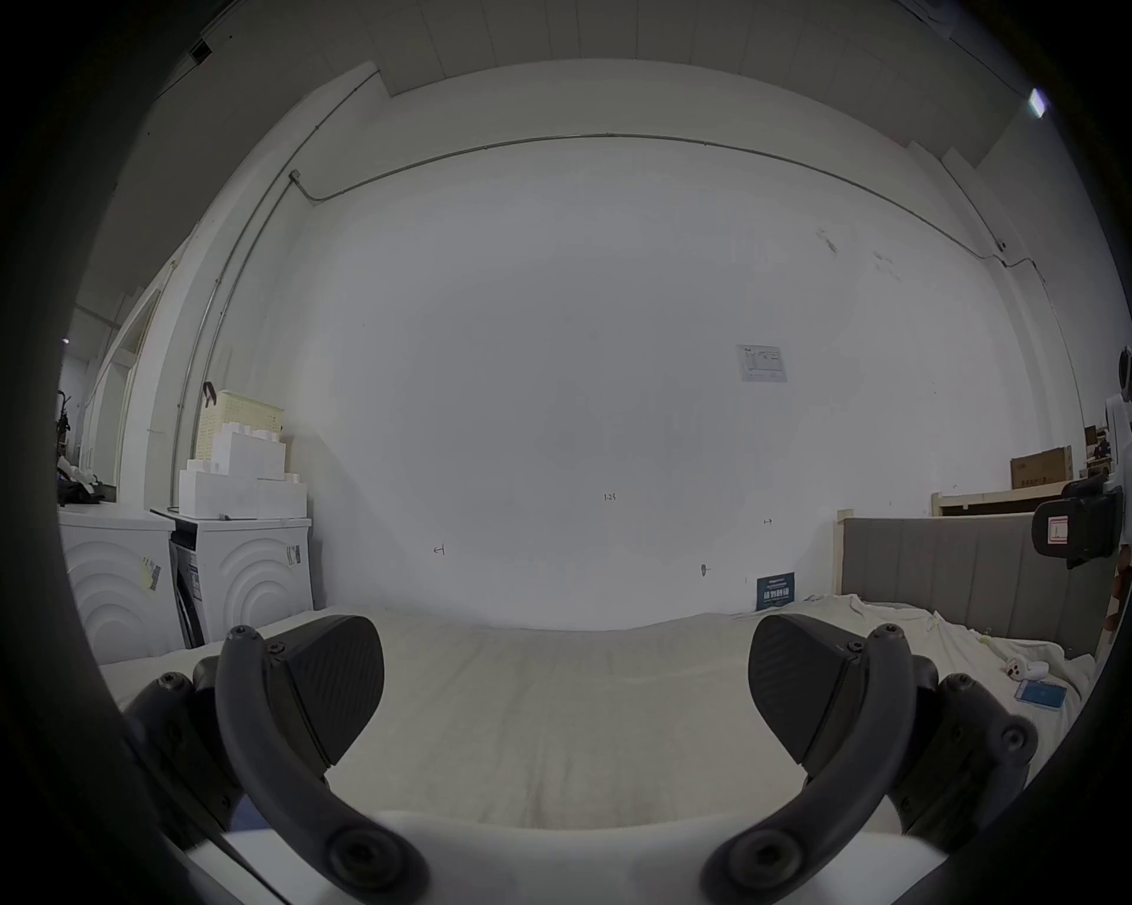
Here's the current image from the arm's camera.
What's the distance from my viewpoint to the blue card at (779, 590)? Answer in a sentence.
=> The blue card at (779, 590) has a depth from the camera of 41.8in.
